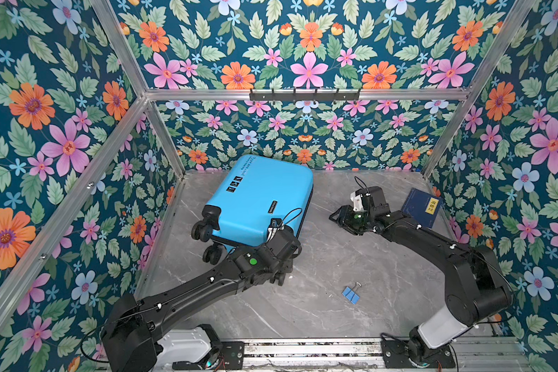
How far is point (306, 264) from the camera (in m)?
0.936
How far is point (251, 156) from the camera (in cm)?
98.7
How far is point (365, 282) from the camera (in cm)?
89.8
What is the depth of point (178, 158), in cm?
119.6
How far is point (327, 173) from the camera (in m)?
1.225
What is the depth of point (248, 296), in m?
0.863
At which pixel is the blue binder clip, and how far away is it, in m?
(351, 294), 0.847 m
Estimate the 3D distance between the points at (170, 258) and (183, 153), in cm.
49.2
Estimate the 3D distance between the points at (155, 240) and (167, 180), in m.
0.277
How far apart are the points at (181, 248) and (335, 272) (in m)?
0.583
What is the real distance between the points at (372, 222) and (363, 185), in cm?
50.6
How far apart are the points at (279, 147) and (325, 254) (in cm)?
51.1
